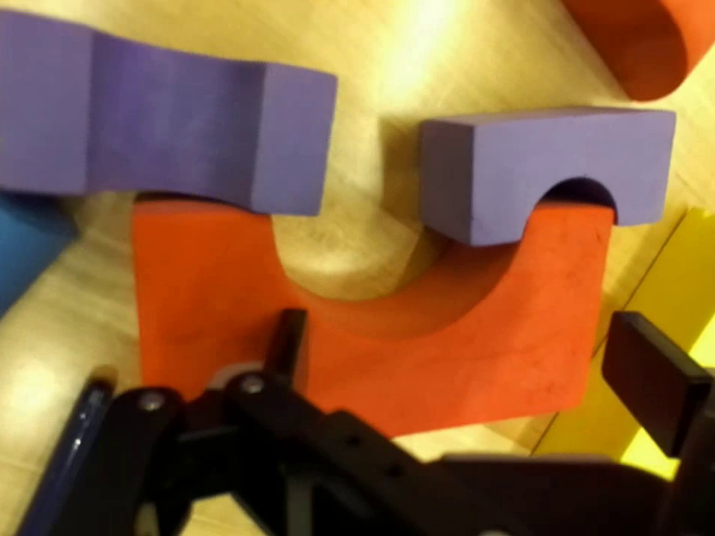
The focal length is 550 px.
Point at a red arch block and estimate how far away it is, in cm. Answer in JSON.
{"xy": [194, 298], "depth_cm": 14.4}
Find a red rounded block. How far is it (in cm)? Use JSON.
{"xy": [657, 44], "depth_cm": 17.8}
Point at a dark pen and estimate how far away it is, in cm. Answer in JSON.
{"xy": [71, 446], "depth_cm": 17.7}
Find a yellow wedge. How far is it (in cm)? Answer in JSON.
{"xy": [695, 283], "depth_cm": 20.8}
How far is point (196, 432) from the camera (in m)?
0.106
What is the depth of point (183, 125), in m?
0.139
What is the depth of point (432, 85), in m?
0.186
